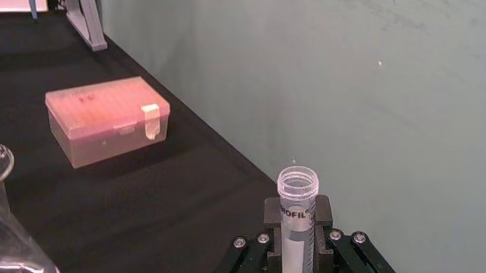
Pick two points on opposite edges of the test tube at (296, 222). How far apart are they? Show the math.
Real span ~ 1.4 cm
Endpoints: (281, 222), (314, 222)
Span in pixels = 314 - 281 = 33 px
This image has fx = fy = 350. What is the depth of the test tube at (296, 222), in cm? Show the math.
Distance = focal length * real span / span in pixels = 350 * 1.4 / 33 = 14.8 cm
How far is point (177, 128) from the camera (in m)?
0.473
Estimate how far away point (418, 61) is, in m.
0.623
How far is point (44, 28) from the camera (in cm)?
64.3
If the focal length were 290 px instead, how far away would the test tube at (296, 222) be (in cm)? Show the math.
Distance = focal length * real span / span in pixels = 290 * 1.4 / 33 = 12.3 cm
